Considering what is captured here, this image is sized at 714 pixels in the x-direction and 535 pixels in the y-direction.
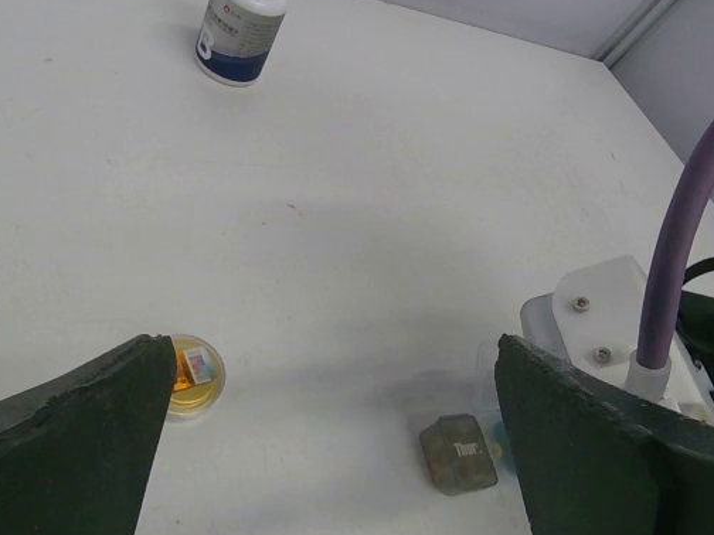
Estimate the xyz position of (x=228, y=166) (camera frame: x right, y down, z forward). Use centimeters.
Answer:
(-8.3, -6.6, 35.8)

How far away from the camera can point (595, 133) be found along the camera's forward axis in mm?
666

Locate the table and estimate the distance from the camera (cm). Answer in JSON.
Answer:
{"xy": [48, 218], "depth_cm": 27.7}

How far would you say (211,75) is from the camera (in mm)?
396

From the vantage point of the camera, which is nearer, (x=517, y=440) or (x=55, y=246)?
(x=517, y=440)

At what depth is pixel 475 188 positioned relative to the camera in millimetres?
478

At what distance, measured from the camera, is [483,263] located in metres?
0.424

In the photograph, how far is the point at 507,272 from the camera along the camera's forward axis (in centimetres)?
43.3

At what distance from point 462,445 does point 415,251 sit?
0.149 m

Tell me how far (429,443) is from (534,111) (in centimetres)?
45.1

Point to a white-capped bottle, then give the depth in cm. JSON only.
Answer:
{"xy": [244, 13], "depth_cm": 36.1}

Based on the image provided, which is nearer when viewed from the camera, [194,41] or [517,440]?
[517,440]

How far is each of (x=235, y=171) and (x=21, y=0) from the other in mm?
183

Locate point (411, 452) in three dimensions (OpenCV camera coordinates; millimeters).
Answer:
(29, 100, 300)

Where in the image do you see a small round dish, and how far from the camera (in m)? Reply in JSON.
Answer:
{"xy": [191, 374], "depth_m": 0.251}

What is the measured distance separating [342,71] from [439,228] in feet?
0.566

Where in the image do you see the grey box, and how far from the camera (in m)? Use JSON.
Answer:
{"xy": [456, 453], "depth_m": 0.287}

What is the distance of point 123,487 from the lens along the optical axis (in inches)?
4.49

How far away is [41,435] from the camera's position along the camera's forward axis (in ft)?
0.271

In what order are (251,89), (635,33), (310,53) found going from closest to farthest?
1. (251,89)
2. (310,53)
3. (635,33)

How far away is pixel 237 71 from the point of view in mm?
395
